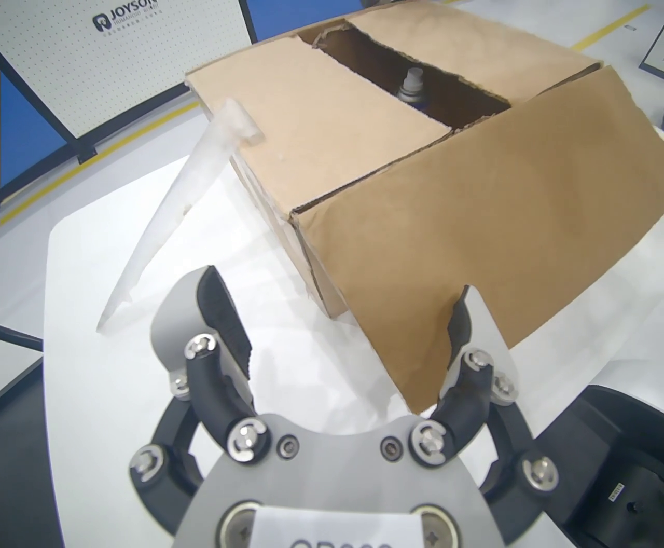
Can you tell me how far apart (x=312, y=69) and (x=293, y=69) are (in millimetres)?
18

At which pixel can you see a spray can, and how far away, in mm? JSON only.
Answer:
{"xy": [413, 86], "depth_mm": 278}

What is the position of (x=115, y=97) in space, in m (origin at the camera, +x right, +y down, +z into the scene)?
(-1.535, -1.230, 1.596)

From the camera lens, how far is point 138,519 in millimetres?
201

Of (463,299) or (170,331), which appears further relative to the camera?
(463,299)

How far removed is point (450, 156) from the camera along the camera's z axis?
5.55 inches

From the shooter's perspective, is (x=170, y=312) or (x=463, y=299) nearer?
(x=170, y=312)

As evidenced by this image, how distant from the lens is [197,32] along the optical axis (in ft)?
5.191

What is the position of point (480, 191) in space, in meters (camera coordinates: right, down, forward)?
(0.085, -0.049, 0.143)

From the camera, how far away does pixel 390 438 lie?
0.201ft

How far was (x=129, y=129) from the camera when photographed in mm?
1727

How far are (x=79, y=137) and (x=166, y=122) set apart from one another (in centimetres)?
62.0

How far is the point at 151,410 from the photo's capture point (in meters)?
0.245

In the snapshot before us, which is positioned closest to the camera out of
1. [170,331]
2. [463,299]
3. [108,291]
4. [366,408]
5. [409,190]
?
[170,331]

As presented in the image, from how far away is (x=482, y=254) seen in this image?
0.470ft

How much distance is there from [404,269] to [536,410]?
205 millimetres

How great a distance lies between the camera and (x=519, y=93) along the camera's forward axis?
0.175 meters

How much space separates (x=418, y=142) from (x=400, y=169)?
0.032 m
